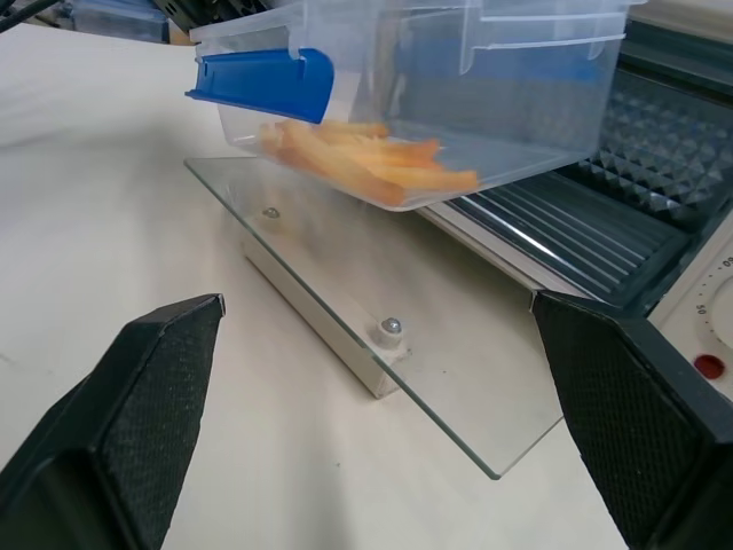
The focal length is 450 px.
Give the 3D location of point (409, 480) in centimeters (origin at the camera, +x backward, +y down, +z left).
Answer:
(-17.4, 8.1, -1.9)

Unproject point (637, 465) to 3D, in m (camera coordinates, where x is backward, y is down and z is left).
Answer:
(-0.066, 0.029, -0.041)

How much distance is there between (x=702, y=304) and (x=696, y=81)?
13.0cm

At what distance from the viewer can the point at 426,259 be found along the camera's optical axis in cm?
30.5

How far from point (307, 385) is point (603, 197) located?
0.968ft

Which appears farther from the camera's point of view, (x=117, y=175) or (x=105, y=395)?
(x=117, y=175)

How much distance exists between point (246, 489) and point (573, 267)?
223mm

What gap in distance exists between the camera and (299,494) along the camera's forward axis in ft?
0.53

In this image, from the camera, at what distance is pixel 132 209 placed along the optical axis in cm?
29.7

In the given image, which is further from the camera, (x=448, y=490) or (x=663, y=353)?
(x=448, y=490)

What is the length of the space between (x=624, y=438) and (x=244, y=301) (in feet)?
0.66

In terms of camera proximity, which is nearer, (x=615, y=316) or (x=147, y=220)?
(x=615, y=316)

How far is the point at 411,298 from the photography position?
0.27m

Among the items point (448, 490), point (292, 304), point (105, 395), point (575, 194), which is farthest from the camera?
point (575, 194)

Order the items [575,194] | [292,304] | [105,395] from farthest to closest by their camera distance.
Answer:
1. [575,194]
2. [292,304]
3. [105,395]

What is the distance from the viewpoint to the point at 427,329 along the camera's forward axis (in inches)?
9.75

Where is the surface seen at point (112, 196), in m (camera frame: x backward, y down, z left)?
(-0.306, -0.052, 0.168)

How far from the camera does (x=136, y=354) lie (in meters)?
0.07

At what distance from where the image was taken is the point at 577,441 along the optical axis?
0.08 meters

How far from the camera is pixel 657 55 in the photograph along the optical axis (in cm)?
25.5

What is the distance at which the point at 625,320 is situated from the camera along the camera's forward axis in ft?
0.24

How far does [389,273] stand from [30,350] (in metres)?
0.19

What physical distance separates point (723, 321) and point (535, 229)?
0.12 metres
